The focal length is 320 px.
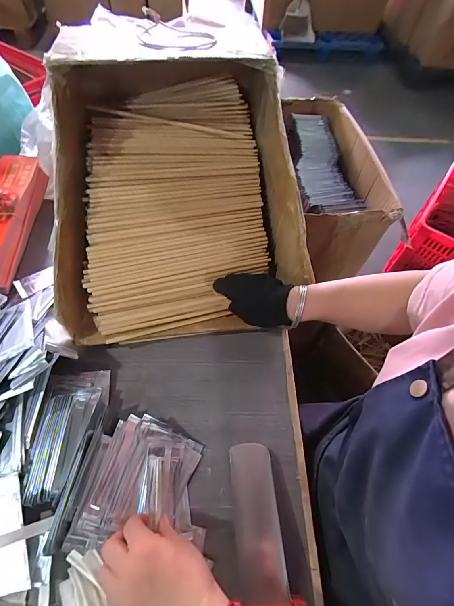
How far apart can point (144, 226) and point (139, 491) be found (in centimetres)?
38.4

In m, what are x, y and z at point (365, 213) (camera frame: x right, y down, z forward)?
(0.296, -0.191, 0.680)

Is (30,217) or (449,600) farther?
(30,217)

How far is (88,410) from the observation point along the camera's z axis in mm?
445

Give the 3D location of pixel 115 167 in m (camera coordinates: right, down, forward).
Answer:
(-0.192, -0.232, 0.547)

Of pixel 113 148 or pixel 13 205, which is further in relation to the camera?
pixel 13 205

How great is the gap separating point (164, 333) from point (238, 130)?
1.346ft

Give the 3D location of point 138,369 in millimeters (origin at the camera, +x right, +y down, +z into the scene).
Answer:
(-141, 106, 509)

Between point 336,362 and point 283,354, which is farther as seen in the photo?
point 336,362

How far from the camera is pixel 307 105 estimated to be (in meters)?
0.977

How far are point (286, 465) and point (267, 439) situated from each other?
0.136 ft

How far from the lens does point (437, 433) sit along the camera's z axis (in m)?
0.236

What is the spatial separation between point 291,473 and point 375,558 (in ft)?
0.558

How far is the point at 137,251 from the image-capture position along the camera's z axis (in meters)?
0.521

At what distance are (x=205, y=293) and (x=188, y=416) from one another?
0.648 feet

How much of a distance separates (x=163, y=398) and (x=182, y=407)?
3.3cm

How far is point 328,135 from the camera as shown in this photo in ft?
3.226

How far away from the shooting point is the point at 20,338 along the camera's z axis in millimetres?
451

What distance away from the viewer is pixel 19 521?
0.359 meters

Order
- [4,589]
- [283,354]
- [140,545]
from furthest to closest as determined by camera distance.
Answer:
[283,354]
[4,589]
[140,545]

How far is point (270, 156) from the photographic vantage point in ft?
1.874

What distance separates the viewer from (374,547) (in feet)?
0.908

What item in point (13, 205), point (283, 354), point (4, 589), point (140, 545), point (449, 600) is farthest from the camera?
point (13, 205)
